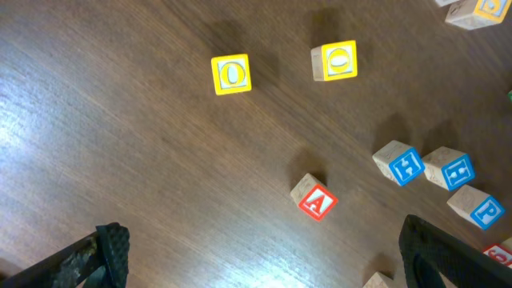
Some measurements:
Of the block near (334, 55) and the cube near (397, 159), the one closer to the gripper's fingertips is the block.
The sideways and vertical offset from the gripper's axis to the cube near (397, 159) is 5.4 inches to the right and 2.0 inches down.
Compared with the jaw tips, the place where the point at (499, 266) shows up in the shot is lower.
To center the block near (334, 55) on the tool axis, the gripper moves 2.6 inches to the right and 1.7 inches up.
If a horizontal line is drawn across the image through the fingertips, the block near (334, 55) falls above it.
